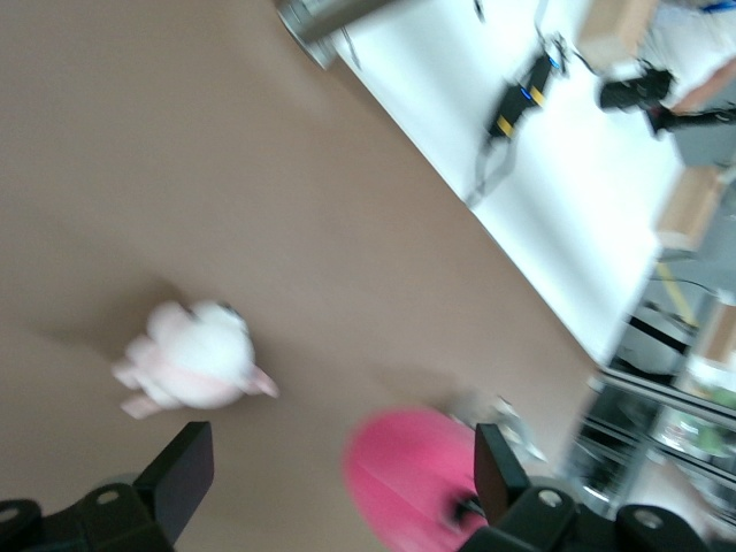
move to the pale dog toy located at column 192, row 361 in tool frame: 17.1 cm to the left, then 4.4 cm down, then 28.2 cm forward.
